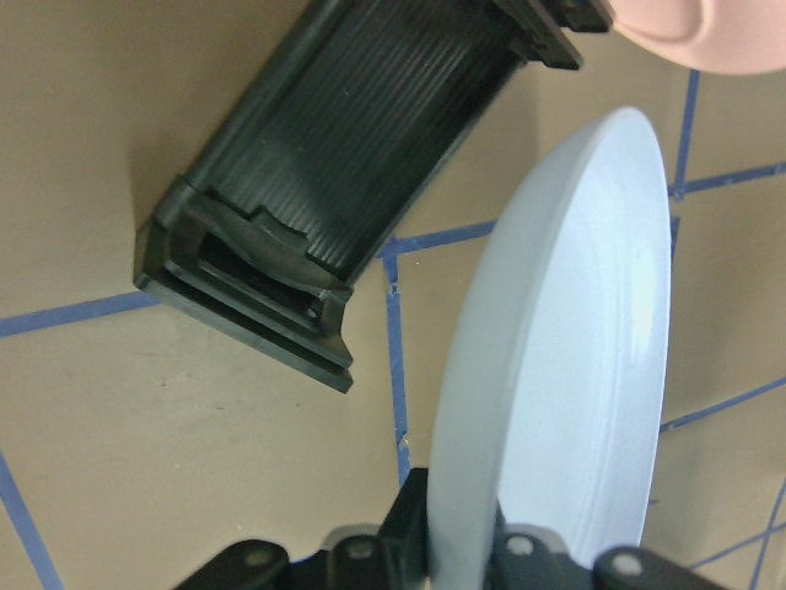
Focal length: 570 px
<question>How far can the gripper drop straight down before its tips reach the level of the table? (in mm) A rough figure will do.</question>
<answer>The tips are 229 mm up.</answer>
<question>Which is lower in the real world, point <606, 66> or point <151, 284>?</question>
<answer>It's point <606, 66>.</answer>
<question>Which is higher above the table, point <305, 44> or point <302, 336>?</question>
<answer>Point <302, 336> is higher.</answer>
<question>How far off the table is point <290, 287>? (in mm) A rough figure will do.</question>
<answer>It's 46 mm up.</answer>
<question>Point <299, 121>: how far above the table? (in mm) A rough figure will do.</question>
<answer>Its height is 26 mm.</answer>
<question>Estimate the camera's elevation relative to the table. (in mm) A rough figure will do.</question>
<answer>The camera is at 339 mm.</answer>
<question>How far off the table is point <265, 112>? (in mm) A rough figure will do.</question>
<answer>Its height is 31 mm.</answer>
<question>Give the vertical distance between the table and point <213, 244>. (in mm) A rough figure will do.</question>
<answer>It's 42 mm up.</answer>
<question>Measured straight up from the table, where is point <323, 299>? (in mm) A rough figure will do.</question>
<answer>Its height is 47 mm.</answer>
